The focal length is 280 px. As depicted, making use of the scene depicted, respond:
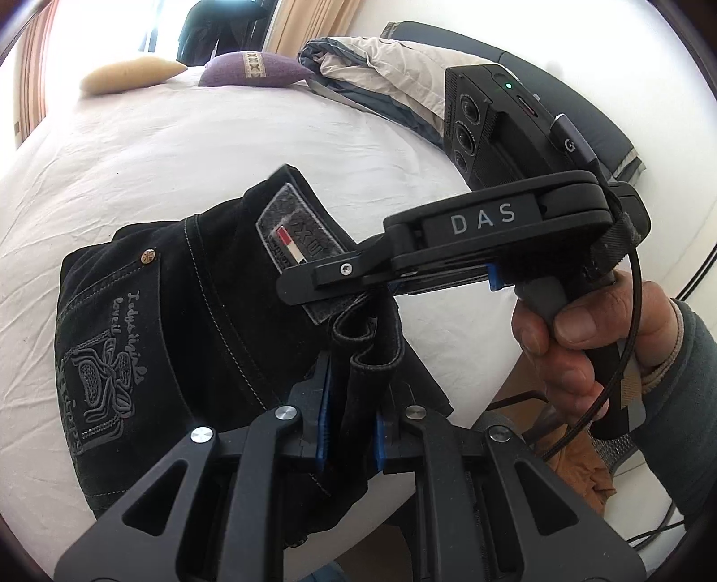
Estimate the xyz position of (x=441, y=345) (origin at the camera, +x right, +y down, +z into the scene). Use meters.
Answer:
(0.092, 0.056, 0.268)

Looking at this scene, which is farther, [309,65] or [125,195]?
[309,65]

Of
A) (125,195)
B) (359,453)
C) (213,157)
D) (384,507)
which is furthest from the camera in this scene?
(213,157)

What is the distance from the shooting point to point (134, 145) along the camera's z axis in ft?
1.044

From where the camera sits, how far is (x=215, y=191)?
0.306 m

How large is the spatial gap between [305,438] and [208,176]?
36.9 centimetres

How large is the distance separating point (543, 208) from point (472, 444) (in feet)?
0.229

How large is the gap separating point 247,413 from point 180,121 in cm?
59.2

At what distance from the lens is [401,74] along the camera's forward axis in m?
0.679

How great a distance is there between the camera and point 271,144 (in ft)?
1.466

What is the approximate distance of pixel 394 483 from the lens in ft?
0.521

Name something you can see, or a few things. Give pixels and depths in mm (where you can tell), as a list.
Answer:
- cream pillow [132, 74]
- white bed [179, 148]: 347 mm
- purple cushion [253, 67]: 659 mm
- black pants [188, 323]

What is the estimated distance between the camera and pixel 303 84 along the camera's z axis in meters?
0.831

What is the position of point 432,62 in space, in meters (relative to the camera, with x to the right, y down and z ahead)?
(0.278, -0.769, 0.664)

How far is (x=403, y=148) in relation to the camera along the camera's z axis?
2.347 feet

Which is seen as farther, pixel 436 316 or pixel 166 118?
pixel 166 118

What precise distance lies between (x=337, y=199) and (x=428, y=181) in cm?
30.9

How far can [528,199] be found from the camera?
0.061 metres
